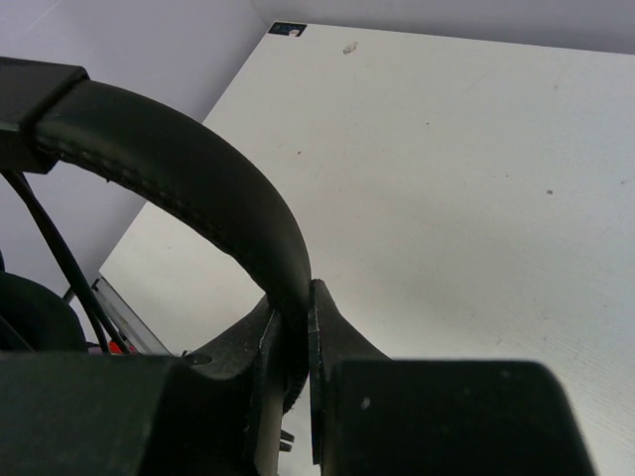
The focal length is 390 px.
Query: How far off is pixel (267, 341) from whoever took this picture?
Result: ~3.6 inches
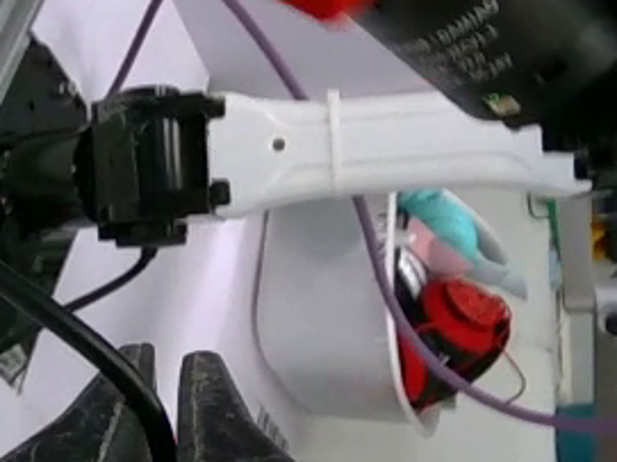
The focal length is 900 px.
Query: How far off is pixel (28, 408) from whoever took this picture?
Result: ~21.8 inches
